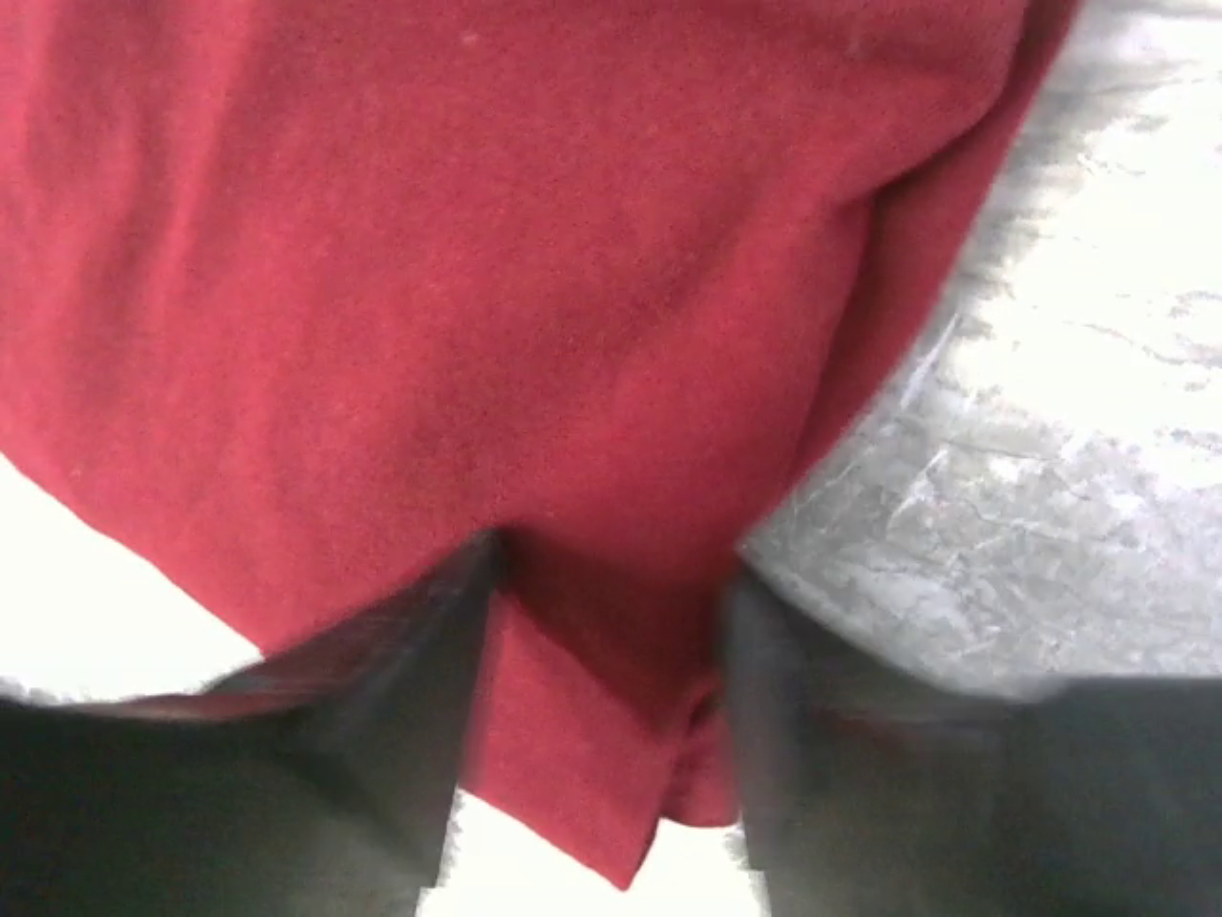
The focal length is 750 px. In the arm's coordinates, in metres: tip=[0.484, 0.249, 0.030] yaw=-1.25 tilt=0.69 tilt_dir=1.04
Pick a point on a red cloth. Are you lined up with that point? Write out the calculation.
Red cloth: pixel (371, 281)
Where the gripper would land if lowered straight down: (606, 541)
Offset right in the picture ≈ -0.057 m
Offset up in the picture ≈ 0.048 m
Picture right, in the arm's axes = (cos(yaw), sin(yaw)) = (cos(-1.25), sin(-1.25)) = (0.315, -0.949)
Picture up, in the arm's axes = (-sin(yaw), cos(yaw)) = (0.949, 0.315)
Move = offset right × picture right + offset up × picture up = -0.057 × (0.315, -0.949) + 0.048 × (0.949, 0.315) = (0.028, 0.069) m
Target = tip + move = (0.484, 0.249) + (0.028, 0.069) = (0.512, 0.318) m
Distance to move = √(0.028² + 0.069²) = 0.074 m
Lined up (within 0.02 m)? 0.074 ≥ 0.02, so no
